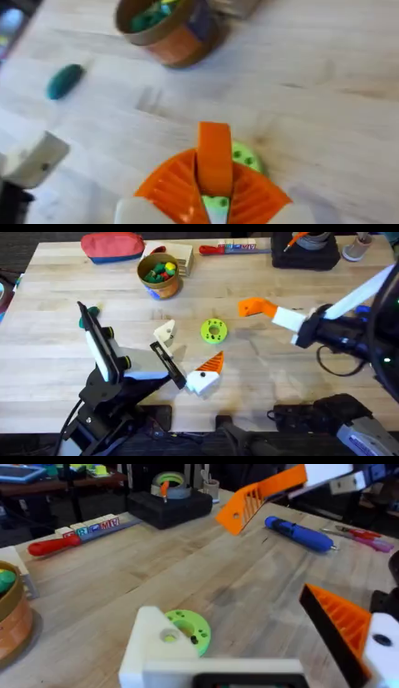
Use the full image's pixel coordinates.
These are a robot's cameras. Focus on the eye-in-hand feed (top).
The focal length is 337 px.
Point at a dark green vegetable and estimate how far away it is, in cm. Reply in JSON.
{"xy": [65, 81], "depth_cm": 66.5}
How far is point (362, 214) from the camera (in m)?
0.325
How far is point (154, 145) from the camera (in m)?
0.499
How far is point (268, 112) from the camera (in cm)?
42.7
